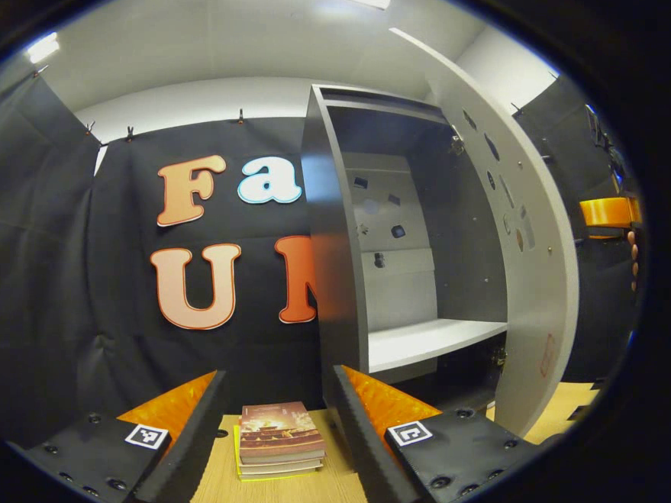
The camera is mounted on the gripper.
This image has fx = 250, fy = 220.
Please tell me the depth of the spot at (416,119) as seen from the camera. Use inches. 21.9 inches
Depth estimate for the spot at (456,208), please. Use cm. 60.7 centimeters
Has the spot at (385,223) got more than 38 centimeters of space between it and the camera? yes
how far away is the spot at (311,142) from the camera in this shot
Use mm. 548 millimeters
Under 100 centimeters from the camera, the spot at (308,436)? yes
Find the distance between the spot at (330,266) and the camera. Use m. 0.487 meters
